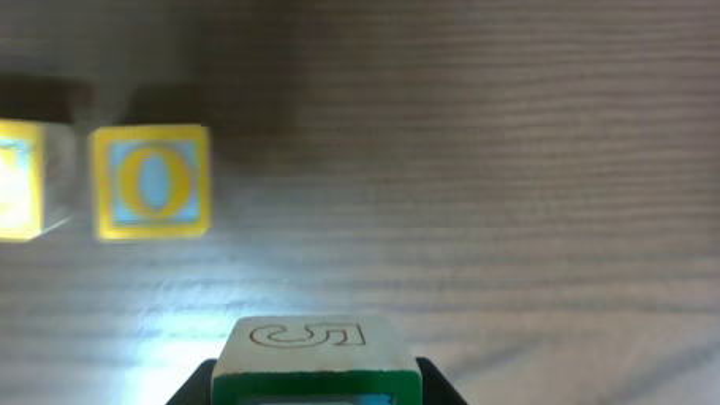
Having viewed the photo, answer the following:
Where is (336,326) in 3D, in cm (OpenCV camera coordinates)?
(-0.4, 2.2, 9.2)

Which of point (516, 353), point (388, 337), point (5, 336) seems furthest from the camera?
point (516, 353)

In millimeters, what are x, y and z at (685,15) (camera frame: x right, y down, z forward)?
(118, -68, 200)

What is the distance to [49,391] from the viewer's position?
0.159 m

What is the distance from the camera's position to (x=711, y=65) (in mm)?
205

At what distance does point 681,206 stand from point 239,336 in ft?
0.629

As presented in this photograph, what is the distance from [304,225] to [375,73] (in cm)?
5.6

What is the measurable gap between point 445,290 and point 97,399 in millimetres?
127

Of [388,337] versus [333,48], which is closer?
[388,337]

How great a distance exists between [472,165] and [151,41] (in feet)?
0.376

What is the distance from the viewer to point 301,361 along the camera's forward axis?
75 millimetres

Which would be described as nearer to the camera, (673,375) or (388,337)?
(388,337)

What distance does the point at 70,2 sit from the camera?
14.6 centimetres

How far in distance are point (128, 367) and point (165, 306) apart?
0.081ft

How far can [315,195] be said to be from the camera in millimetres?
173

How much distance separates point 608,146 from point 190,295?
6.27 inches

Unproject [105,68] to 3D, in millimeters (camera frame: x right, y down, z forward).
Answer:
(-79, -41, 151)

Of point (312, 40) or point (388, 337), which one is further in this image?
point (312, 40)

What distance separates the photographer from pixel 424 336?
19.0cm

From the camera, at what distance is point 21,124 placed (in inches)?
4.76

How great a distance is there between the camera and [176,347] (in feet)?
0.551

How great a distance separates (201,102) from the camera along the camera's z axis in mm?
160

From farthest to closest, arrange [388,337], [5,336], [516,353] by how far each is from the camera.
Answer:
[516,353]
[5,336]
[388,337]
